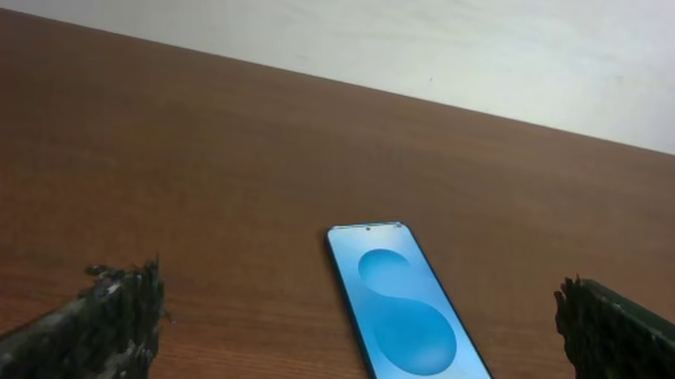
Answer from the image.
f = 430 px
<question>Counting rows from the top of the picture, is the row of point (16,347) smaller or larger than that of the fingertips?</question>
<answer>The row number is larger for point (16,347).</answer>
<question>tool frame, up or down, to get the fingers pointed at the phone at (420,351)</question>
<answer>Shift down.</answer>
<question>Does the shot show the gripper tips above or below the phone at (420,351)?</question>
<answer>The gripper tips appear above the phone at (420,351) in the shot.</answer>
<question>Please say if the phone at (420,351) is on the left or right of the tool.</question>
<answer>Easy: right.</answer>
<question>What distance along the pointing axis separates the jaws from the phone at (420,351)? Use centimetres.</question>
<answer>Close to 11.8cm.</answer>
